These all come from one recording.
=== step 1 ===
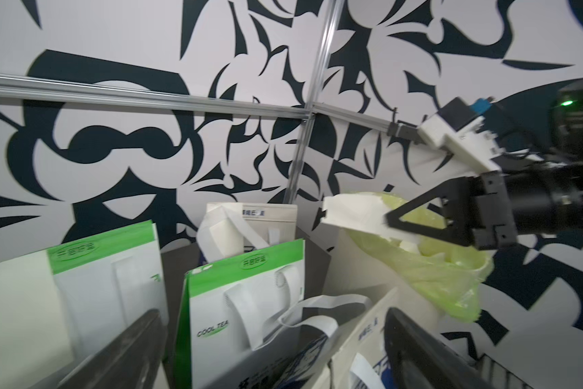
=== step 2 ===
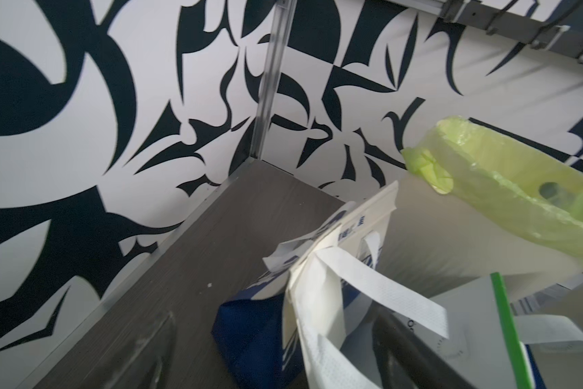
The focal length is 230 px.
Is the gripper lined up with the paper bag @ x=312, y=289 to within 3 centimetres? no
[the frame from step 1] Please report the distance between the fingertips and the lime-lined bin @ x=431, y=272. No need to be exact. 37 centimetres
